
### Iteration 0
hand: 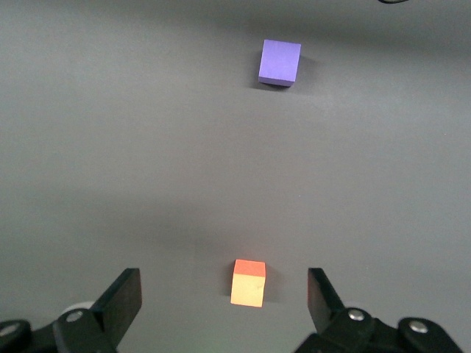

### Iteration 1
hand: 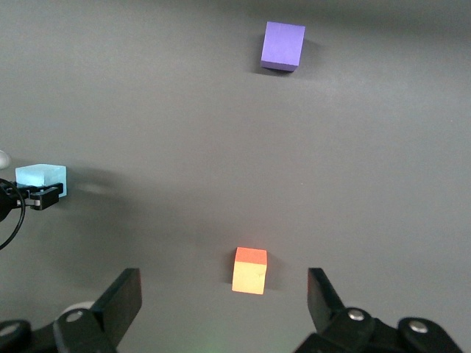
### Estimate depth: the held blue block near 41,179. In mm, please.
526 millimetres.

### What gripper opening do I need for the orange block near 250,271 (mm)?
61 millimetres.

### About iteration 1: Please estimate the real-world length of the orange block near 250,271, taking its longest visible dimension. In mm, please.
85 millimetres.

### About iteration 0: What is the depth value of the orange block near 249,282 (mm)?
533 millimetres.

